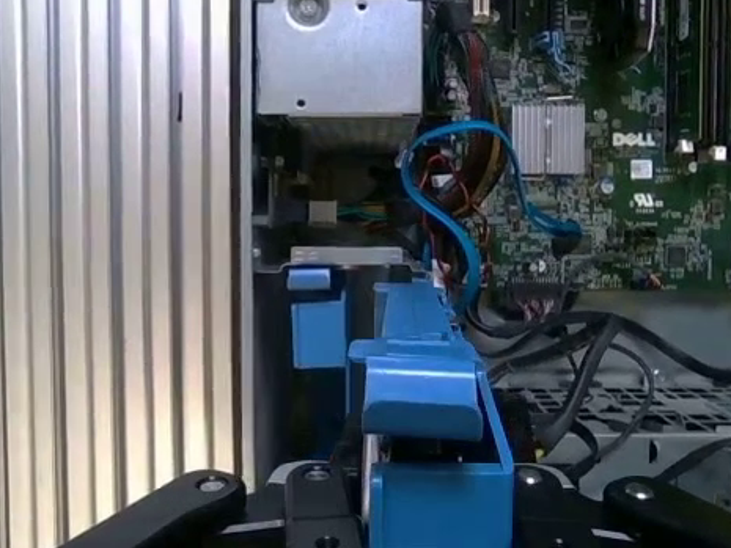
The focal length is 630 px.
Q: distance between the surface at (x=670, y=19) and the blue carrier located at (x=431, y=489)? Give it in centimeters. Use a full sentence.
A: In the real scene, the surface at (x=670, y=19) and the blue carrier located at (x=431, y=489) are separated by 36.1cm, point to point.
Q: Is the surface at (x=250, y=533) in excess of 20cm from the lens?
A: no
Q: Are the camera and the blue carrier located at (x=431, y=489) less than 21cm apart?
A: yes
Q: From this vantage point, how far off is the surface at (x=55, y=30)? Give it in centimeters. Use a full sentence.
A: The range from the camera to the surface at (x=55, y=30) is 38.3cm.
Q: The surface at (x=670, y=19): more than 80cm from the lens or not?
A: no
